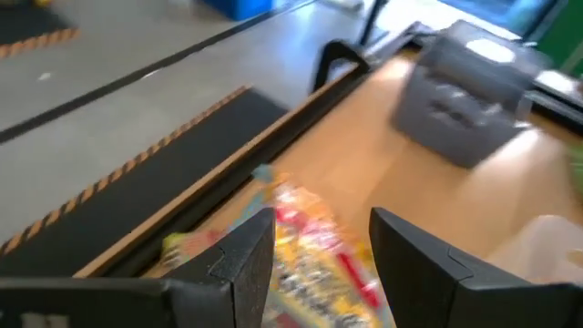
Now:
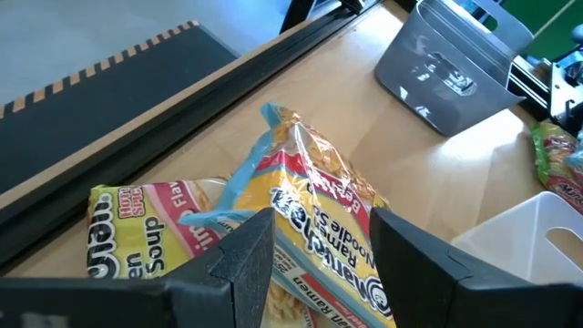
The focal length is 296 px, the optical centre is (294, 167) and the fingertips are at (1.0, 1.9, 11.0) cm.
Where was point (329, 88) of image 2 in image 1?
[348, 140]
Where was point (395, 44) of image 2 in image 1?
[407, 91]
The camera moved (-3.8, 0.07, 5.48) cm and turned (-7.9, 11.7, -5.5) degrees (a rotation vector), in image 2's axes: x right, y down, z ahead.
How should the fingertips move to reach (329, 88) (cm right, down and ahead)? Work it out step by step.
Match in image 1: (348, 140)
Lens distortion: small
Corrected for the turn = (348, 140) rotated by (7.9, -11.7, 5.5) degrees = (292, 101)
Parallax in x = 292 - 329 = -37 px
Pixels from centre = 292 - 294 = -2 px
Depth = (focal length * move right - pixels from centre * move ahead) / parallax = (296 * (-3.8) - (-2) * 5.48) / (-37) = (-1124.8 - (-10.96)) / (-37) = -1113.84 / (-37) = 30.1 cm
Right of the camera = (x - centre x) * depth / focal length = (329 - 294) * 30.1 / 296 = 3.6 cm
Down from the camera = (y - centre y) * depth / focal length = (88 - 167) * 30.1 / 296 = -8.0 cm
Offset = (right, down, depth) - fingertips = (3.6, -8.0, 30.1) - (1.0, 1.9, 11.0) = (2.6, -9.9, 19.1) cm
Between the fingers? no
